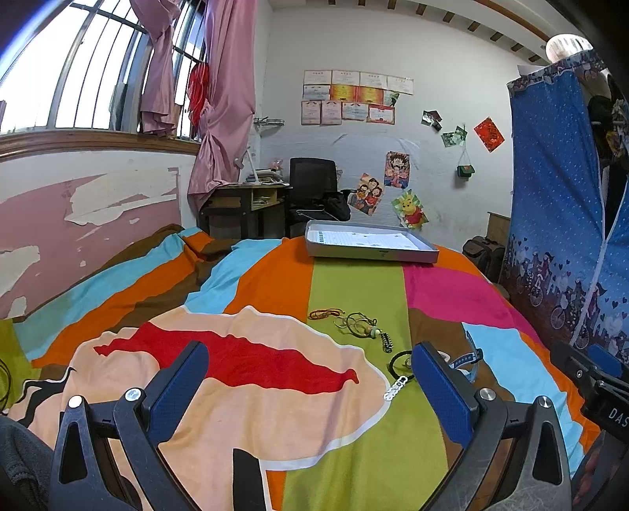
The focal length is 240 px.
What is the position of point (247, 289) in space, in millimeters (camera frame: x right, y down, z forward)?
(-140, 34, 529)

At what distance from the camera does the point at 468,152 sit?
1.907 meters

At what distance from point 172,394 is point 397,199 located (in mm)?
2477

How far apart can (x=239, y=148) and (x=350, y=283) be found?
1614 mm

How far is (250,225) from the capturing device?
136.6cm

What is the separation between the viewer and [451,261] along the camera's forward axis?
0.614 m

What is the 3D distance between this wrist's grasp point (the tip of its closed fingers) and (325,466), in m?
0.176

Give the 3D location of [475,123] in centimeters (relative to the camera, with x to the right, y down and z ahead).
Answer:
(177.3, -162.4, 176.8)

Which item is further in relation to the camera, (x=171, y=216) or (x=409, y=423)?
(x=171, y=216)

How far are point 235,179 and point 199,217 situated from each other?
0.576 m

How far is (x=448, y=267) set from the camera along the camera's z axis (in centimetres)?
58.1

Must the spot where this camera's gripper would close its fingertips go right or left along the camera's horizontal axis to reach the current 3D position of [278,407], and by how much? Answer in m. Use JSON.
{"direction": "left", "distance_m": 0.039}

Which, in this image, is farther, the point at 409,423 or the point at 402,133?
the point at 402,133

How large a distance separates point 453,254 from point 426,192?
1.811 meters

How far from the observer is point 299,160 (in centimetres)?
208.6

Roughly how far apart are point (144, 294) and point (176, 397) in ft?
2.342

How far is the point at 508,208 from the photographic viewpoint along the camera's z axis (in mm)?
1990

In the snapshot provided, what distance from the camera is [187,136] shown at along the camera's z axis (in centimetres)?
115.9

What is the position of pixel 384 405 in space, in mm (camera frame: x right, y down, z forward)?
(97, 173, 273)

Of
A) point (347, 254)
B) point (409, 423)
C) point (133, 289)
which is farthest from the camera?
point (133, 289)

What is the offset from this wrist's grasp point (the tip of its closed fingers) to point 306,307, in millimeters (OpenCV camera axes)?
(-9, 32, 351)

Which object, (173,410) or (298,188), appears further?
(298,188)

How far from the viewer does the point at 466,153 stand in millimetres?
1913

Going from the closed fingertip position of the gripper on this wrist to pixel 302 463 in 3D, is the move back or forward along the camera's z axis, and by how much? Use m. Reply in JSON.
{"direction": "forward", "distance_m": 0.071}

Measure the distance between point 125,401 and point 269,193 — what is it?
1.745 metres

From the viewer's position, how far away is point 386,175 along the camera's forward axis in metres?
2.168

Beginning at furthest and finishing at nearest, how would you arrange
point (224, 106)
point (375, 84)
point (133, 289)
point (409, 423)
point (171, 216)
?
point (375, 84)
point (224, 106)
point (171, 216)
point (133, 289)
point (409, 423)
